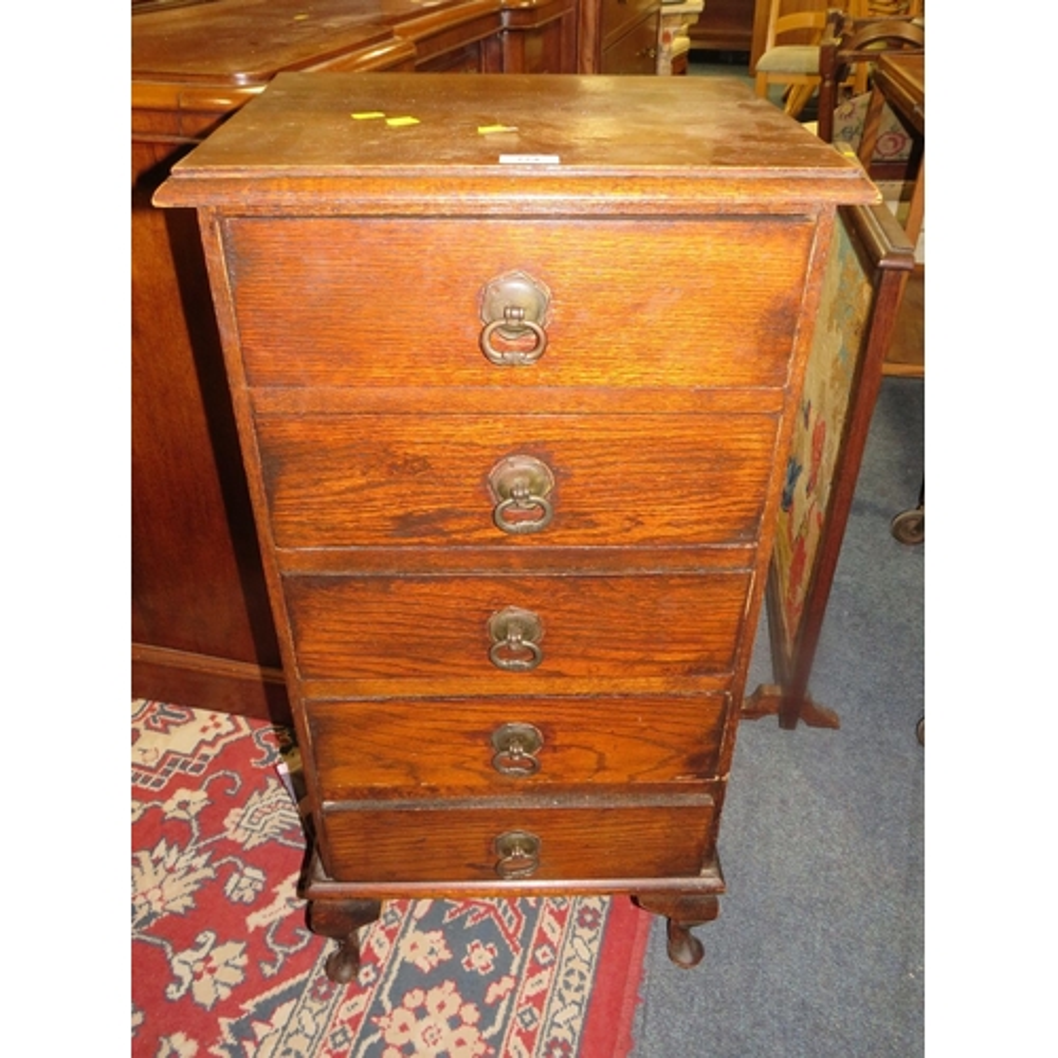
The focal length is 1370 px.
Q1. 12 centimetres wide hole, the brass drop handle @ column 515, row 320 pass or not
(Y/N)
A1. Y

